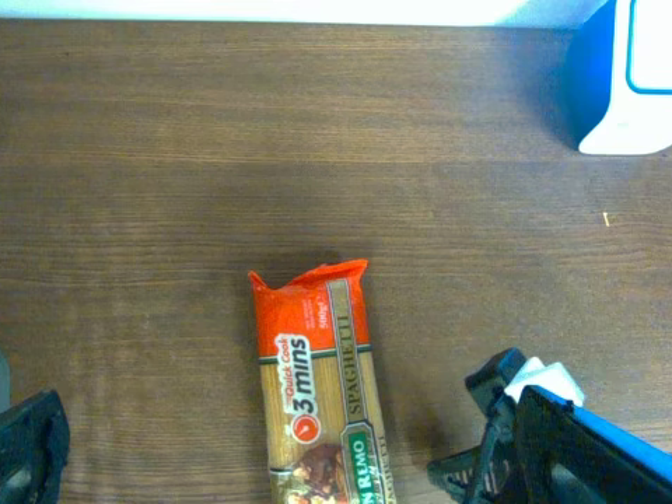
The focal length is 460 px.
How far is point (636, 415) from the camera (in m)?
0.369
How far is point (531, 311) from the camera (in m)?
0.385
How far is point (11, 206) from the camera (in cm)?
37.6
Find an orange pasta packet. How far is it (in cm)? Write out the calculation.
Location: (328, 455)
Opposite edges: (263, 394), (375, 381)
Size in the image = √((375 − 263)² + (394 − 381)²) = 113 px
True size ≈ 8.1 cm
Distance = focal length × true size ÷ size in the image = 460 × 8.1 ÷ 113 = 33.0 cm
